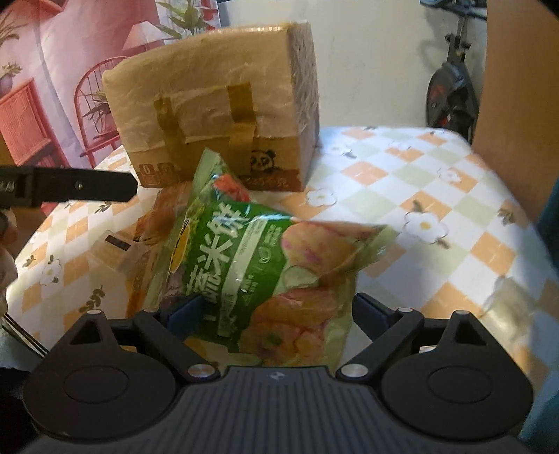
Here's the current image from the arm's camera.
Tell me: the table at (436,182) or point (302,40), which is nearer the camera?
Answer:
point (302,40)
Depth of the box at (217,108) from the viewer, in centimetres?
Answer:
28.1
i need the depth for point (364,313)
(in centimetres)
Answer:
11.3
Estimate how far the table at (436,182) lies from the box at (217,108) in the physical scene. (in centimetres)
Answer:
32.0
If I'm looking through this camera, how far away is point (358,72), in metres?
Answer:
1.348
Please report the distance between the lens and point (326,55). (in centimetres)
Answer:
131.2
